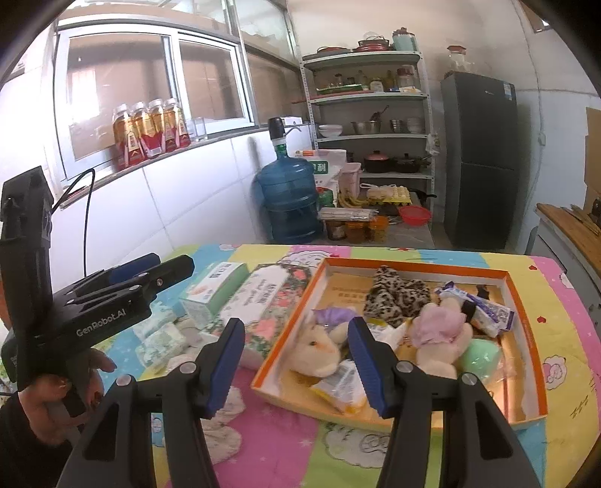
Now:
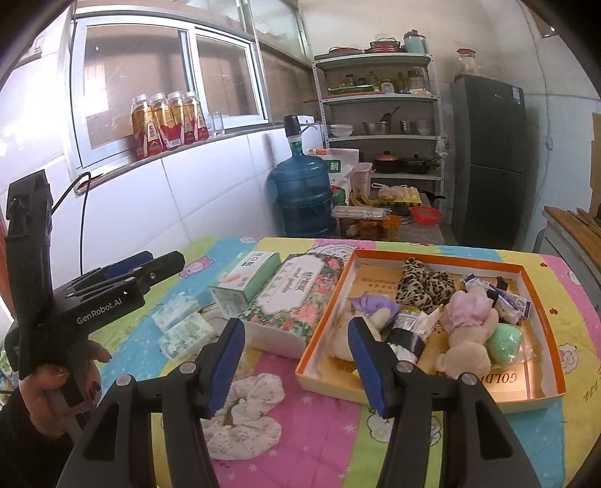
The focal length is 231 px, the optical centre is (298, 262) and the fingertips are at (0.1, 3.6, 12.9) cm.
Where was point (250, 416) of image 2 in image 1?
[210, 425]
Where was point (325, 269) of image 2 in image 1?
[289, 281]
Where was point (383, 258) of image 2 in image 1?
[355, 266]
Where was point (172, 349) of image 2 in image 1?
[147, 358]
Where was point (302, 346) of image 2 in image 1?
[260, 360]
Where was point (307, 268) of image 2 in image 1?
[271, 280]
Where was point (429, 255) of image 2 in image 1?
[404, 262]
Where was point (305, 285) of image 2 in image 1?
[266, 298]
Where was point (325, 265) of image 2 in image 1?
[290, 276]
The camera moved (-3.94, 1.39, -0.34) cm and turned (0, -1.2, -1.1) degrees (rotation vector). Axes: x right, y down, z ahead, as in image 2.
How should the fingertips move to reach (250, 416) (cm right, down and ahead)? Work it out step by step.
Same point in image 1: (210, 425)
Lens distortion: too large to triangulate
Estimated depth: about 17.0 cm
Right of the camera: about -4.2 cm
Down from the camera: about 13.7 cm
From the fingertips = (right, down, depth) - fingertips = (-4.2, 13.7, 17.0) - (0.1, 3.6, 12.9) = (-4.3, 10.1, 4.1) cm
Would closing now pinch that exact spot? no
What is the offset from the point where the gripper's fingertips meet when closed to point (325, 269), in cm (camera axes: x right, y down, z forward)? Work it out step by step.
Same point in image 1: (289, 281)
Lens distortion: small
Without the rotation = (289, 281) rotated by (0, 1.2, 1.1) degrees = (293, 281)
Shift in x = 293 - 325 = -32 px
Pixels from centre = 293 - 298 = -5 px
Depth = (focal length * move right - pixels from centre * move ahead) / shift = (231 * (-3.94) - (-5) * (-0.34)) / (-32) = (-910.14 - 1.7) / (-32) = -911.84 / (-32) = 28.5 cm
Right of the camera = (x - centre x) * depth / focal length = (325 - 298) * 28.5 / 231 = 3.3 cm
Down from the camera = (y - centre y) * depth / focal length = (269 - 262) * 28.5 / 231 = 0.9 cm
From the fingertips = (right, down, depth) - fingertips = (3.3, 0.9, 28.5) - (0.1, 3.6, 12.9) = (3.2, -2.7, 15.6) cm
Would closing now pinch that exact spot? no
